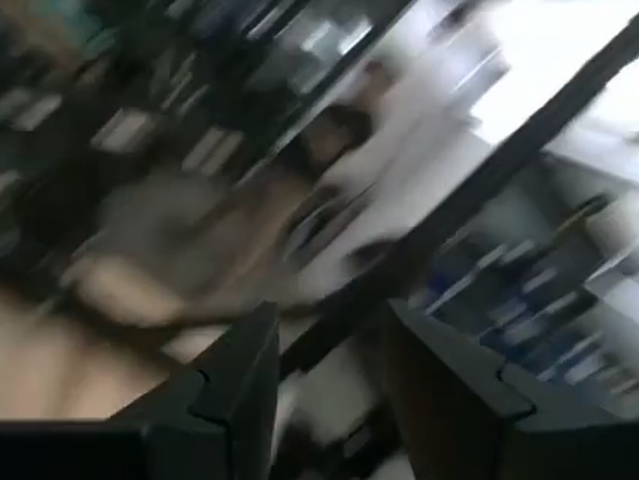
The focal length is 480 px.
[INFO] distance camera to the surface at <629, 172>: 316.4 cm.
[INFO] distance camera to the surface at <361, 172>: 277.0 cm.
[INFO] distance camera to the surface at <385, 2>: 265.7 cm.
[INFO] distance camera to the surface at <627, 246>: 342.4 cm.
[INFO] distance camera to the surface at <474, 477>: 6.6 cm.
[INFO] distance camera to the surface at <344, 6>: 262.0 cm.
